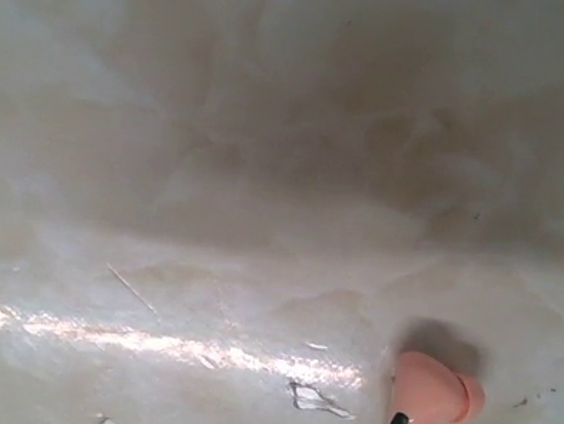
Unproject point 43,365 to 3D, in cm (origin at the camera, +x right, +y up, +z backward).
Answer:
(-6.0, -3.9, -13.8)

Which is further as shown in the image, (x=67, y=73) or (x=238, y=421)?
(x=238, y=421)

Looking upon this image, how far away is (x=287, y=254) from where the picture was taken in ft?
0.419

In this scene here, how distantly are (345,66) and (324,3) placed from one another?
0.042ft

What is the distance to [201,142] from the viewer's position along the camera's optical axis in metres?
0.122

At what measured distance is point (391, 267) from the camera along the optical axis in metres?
0.128

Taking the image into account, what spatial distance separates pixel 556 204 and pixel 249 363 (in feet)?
0.257

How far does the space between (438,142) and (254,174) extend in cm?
4.0

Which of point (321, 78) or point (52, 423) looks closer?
point (321, 78)

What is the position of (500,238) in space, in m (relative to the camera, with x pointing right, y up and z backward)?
(0.048, -0.006, -0.125)

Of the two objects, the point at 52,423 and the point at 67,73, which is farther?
the point at 52,423

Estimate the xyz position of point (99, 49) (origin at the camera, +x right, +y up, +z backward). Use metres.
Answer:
(-0.038, 0.033, -0.118)

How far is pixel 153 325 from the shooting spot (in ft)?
0.440

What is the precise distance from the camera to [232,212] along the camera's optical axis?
126 millimetres

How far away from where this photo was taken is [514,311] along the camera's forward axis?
129mm

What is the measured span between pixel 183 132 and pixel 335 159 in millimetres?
33

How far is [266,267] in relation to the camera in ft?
0.423

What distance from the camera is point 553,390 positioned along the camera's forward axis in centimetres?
13.4

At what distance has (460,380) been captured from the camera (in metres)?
0.129
